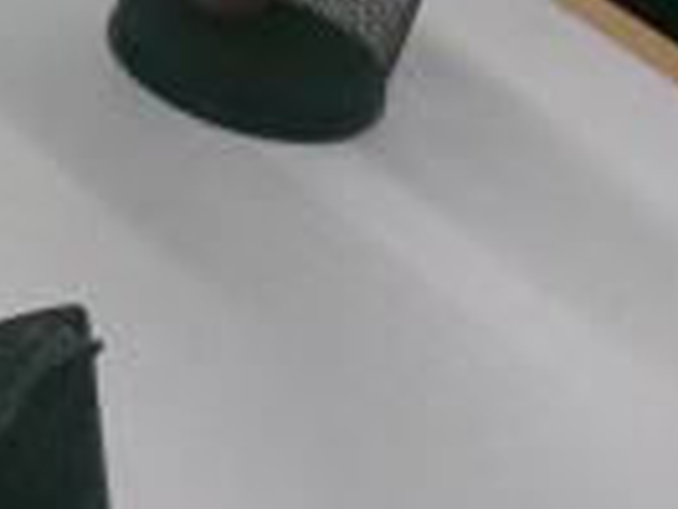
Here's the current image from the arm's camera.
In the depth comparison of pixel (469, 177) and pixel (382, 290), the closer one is pixel (382, 290).
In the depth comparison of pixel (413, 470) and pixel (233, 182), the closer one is pixel (413, 470).
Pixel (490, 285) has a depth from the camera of 290 mm.
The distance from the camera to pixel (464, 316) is 276 mm.
